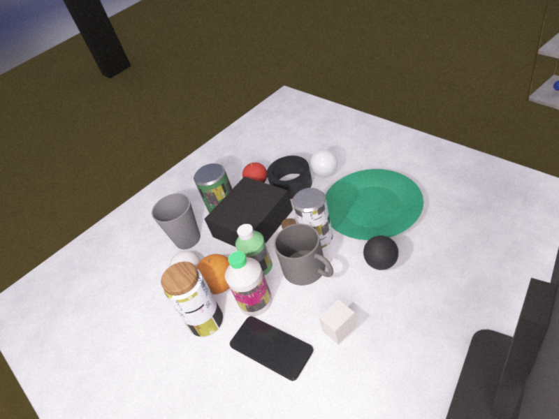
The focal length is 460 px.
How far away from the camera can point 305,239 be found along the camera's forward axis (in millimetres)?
934

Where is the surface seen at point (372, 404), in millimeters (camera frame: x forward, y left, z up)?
(721, -145, -306)

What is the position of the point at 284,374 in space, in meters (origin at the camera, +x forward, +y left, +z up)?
(0.776, -0.009, -0.279)

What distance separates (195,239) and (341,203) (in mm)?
337

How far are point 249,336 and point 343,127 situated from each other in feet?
2.102

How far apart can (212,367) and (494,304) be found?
0.505m

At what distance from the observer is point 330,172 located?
3.525ft

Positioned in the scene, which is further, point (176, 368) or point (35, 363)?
point (35, 363)

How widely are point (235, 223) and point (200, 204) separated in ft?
0.655

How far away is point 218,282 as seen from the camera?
88.6cm

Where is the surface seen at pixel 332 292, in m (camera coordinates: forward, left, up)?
(0.880, -0.101, -0.159)

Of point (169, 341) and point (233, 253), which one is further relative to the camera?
point (169, 341)

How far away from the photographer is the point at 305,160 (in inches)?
43.09

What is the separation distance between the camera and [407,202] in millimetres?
988

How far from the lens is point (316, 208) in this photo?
876 millimetres

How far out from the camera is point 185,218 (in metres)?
0.972

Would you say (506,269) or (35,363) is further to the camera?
(35,363)

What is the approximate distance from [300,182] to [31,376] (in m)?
0.673

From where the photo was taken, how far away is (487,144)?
7.797 feet

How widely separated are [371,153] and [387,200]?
173mm

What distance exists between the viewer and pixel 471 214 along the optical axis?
3.087 feet
